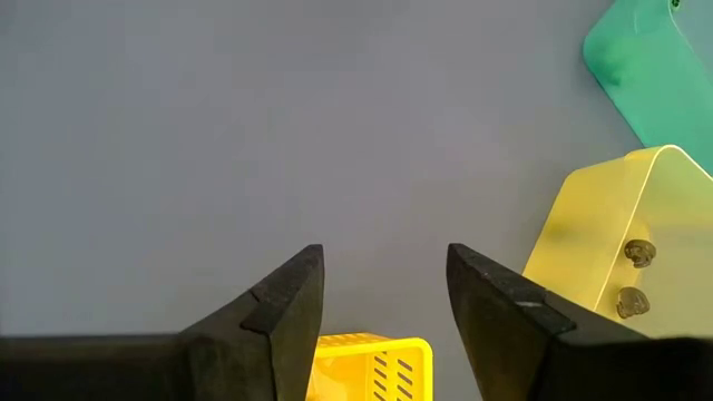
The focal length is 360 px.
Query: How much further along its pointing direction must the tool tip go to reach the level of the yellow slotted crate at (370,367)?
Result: Approx. 0.076 m.
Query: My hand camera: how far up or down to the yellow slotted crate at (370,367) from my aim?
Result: Down: 0.119 m.
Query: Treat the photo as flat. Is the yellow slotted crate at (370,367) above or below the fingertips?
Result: Below.
